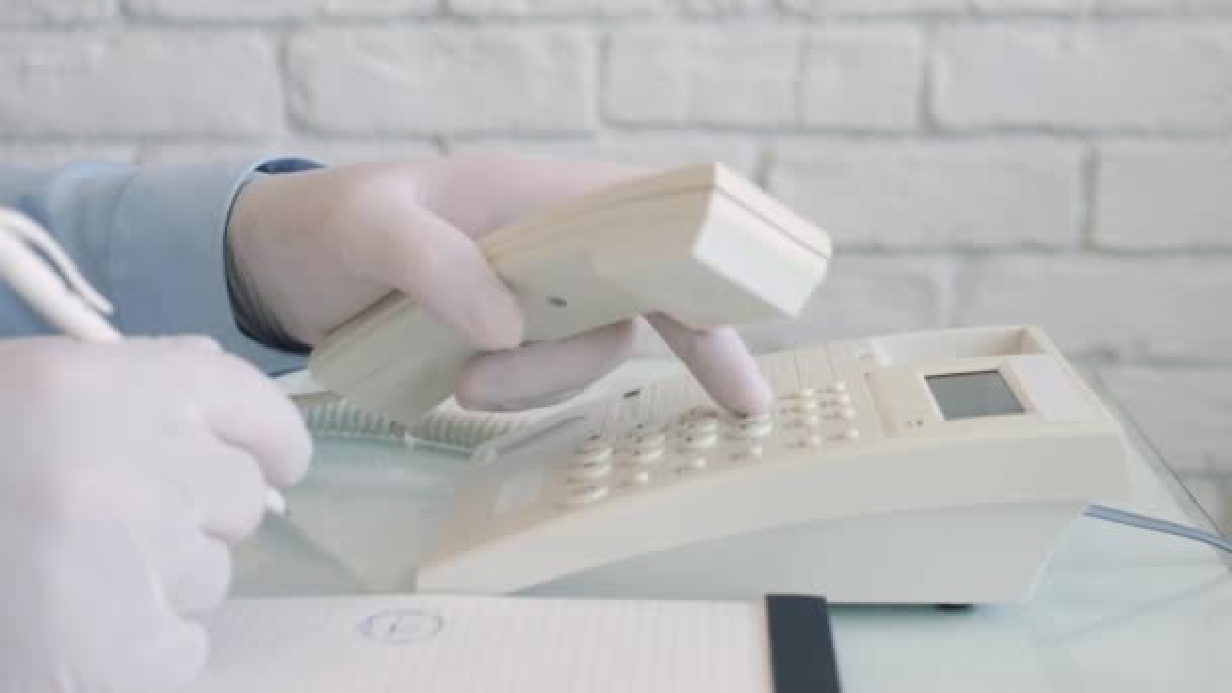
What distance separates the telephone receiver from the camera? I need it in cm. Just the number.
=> 60.2
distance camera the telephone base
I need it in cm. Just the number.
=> 60.0
